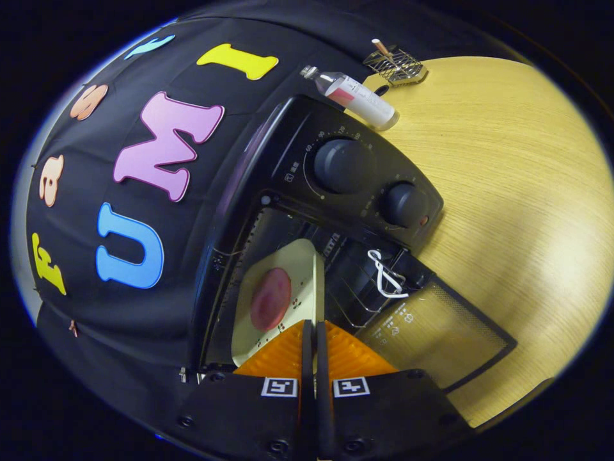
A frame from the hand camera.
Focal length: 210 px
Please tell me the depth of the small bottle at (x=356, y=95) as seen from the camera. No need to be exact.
26 centimeters
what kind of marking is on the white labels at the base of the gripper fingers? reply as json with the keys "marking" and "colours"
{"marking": "square fiducial-style tag pattern", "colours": ["black", "white"]}
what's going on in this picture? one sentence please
a gripper with orange fingers is reaching toward an open black toaster oven that has a pale plate with a reddish round item on it, with a wooden table on one side and a black cloth with colourful letters on the other.
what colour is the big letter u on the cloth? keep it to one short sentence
the letter u is blue.
